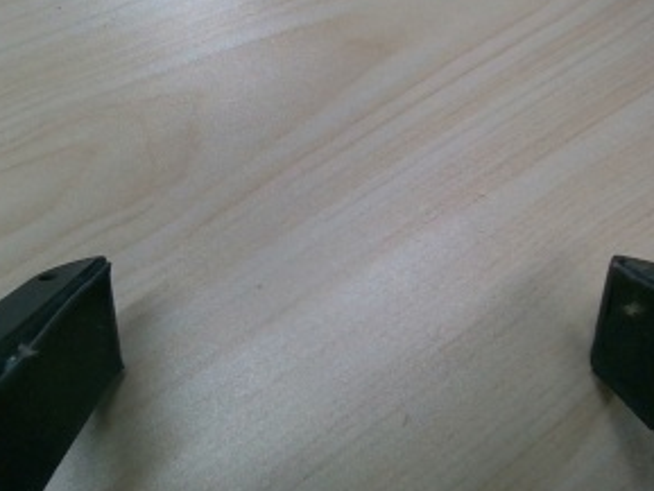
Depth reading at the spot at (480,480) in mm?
around 92 millimeters
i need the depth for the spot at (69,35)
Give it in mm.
around 135 millimeters
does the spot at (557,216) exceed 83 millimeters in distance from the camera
yes
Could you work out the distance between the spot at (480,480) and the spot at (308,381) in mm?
around 37 millimeters
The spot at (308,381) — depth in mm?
around 98 millimeters
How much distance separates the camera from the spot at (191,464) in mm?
around 91 millimeters
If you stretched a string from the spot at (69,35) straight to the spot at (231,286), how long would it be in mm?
around 91 millimeters
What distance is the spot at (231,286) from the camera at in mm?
around 106 millimeters
